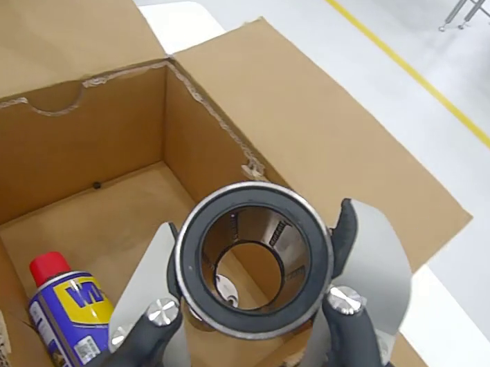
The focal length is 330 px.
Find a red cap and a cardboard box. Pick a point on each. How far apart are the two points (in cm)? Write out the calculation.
Red cap: at (50, 264), depth: about 31.0 cm
Cardboard box: at (56, 130), depth: about 31.5 cm
Offset across the image: about 13.0 cm
Depth offset = 31.5 - 31.0 = 0.5 cm
Total distance = sqrt(offset across the image^2 + depth offset^2) = sqrt(13.0^2 + 0.5^2) = 13.0 cm
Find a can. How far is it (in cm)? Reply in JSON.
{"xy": [68, 309], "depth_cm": 27.9}
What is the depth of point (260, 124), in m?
0.302
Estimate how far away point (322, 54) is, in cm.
191.5
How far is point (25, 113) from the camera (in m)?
0.282
